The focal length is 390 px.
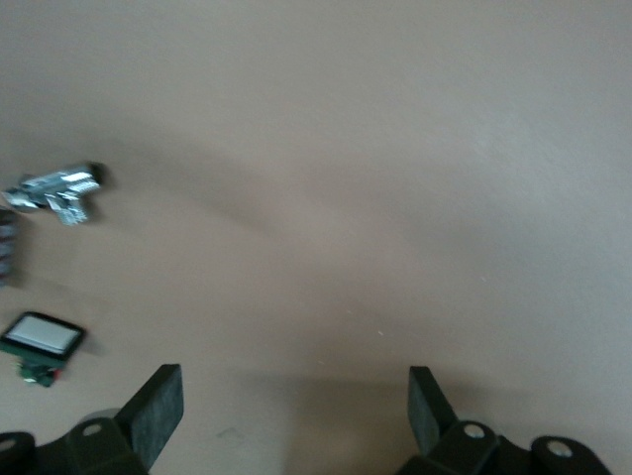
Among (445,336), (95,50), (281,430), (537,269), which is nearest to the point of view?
(95,50)

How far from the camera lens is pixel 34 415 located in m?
0.356

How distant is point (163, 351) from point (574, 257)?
13.95 inches

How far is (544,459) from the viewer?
9.1cm

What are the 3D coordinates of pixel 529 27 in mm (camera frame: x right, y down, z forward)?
(137, -135, 245)

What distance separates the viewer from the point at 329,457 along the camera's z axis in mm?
390

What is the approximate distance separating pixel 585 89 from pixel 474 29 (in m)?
0.091

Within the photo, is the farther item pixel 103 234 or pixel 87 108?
pixel 103 234

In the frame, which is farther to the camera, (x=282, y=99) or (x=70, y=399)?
(x=70, y=399)

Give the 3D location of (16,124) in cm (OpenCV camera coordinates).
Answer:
(-20.1, -7.6, 25.9)

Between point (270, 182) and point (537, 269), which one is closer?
point (270, 182)

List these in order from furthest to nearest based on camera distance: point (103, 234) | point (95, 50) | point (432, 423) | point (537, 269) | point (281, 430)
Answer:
point (281, 430)
point (537, 269)
point (103, 234)
point (95, 50)
point (432, 423)

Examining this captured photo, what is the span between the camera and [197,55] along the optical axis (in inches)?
9.69

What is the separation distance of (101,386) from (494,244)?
0.363 metres

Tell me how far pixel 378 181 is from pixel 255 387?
217 mm

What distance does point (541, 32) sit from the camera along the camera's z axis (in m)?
0.247

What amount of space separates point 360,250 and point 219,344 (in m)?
0.147

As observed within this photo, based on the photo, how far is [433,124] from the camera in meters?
0.267

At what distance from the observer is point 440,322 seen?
33.0 cm

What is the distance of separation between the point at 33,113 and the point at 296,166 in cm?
17.9

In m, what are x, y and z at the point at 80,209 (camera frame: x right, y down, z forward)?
(-0.165, -0.019, 0.269)

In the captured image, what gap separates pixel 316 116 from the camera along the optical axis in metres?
0.262

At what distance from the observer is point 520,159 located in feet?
0.911
